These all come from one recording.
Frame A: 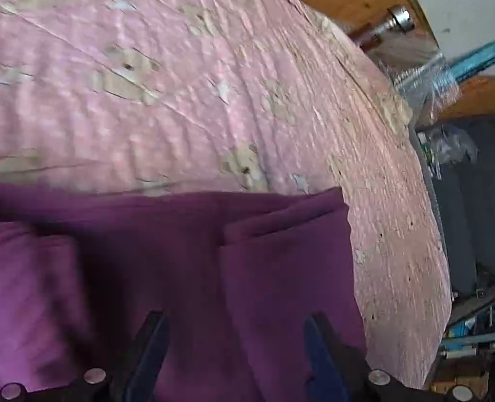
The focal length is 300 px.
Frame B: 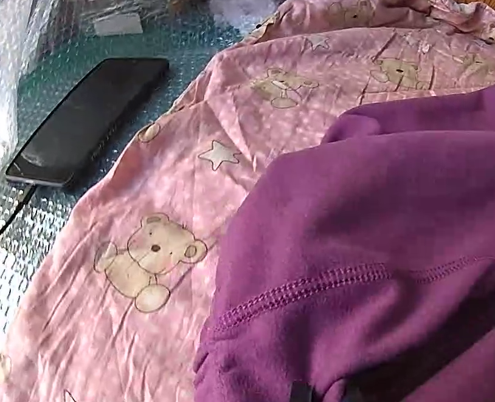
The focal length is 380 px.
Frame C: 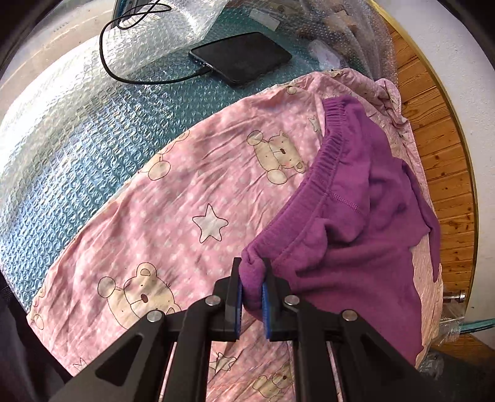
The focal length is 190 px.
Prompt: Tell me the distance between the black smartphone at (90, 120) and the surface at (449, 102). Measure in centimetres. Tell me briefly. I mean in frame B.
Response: Around 30.3cm, point to point.

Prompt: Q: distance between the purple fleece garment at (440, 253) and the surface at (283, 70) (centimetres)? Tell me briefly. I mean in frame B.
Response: Straight line: 23.0cm.

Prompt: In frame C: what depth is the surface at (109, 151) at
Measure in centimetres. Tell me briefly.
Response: I'd say 12.7cm.

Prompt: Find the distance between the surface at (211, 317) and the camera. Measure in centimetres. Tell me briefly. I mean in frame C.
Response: Maybe 7.0cm.

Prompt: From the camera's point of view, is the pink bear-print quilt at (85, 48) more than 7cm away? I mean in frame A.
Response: yep

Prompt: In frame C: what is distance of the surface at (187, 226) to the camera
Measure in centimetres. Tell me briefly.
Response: Roughly 14.2cm from the viewpoint.

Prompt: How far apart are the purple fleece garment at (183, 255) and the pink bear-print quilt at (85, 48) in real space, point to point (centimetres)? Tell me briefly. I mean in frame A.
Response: About 15.9cm apart.

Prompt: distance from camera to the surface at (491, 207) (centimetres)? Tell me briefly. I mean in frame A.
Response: Roughly 140.2cm from the viewpoint.

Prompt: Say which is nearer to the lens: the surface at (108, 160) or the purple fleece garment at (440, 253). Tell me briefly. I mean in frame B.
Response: The closer one is the purple fleece garment at (440, 253).

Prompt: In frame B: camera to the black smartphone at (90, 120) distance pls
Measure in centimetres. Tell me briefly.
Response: That's 30.1cm.

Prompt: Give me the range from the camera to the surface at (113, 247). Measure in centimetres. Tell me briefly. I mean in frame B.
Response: Close to 21.9cm.

